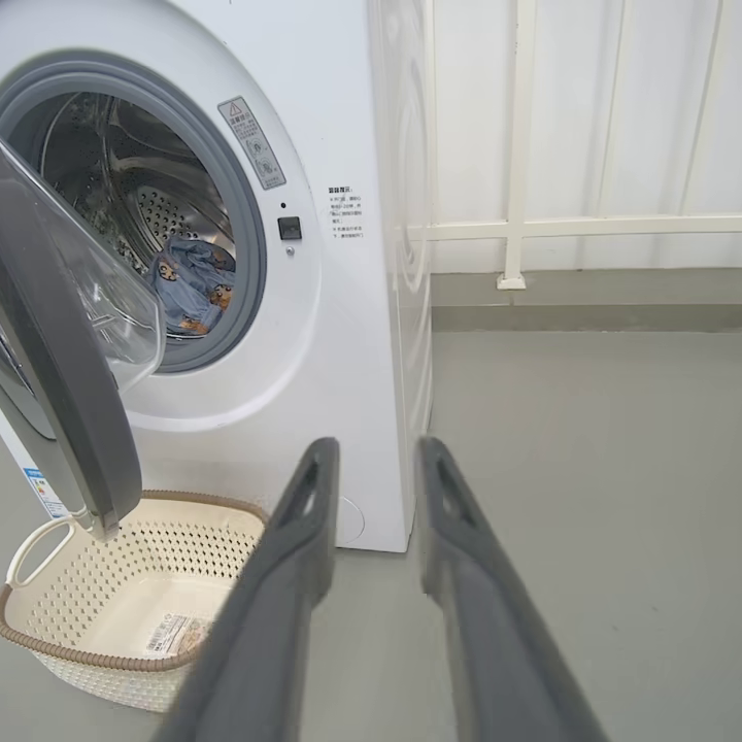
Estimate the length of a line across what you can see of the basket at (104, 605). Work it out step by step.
Real size ≈ 22.3 cm
Opposite edges: (65, 680), (166, 491)
Apparent size = √((166 − 65)² + (680 − 491)²) = 214 px
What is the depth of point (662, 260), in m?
1.24
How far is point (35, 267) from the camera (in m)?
0.25
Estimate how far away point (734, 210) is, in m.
1.09
